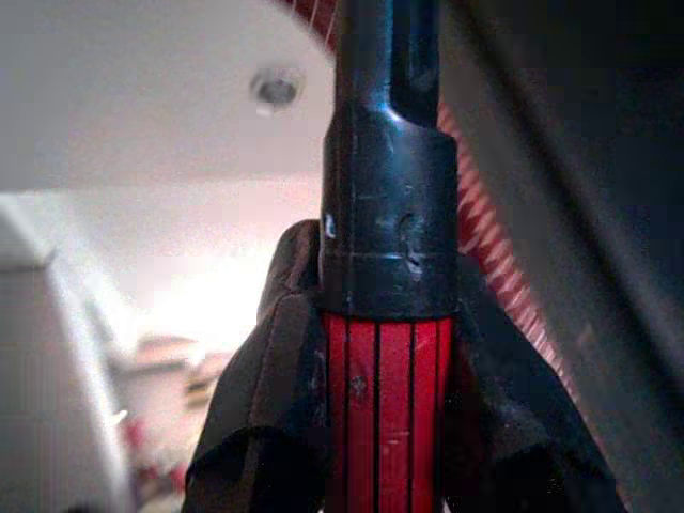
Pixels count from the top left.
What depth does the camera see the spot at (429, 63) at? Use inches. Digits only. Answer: 3
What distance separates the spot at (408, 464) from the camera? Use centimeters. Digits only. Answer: 6
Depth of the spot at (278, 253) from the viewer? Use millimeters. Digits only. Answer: 92
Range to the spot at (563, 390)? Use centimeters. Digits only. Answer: 6
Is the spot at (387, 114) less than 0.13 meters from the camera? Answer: Yes
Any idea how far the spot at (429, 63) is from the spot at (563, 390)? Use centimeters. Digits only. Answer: 5
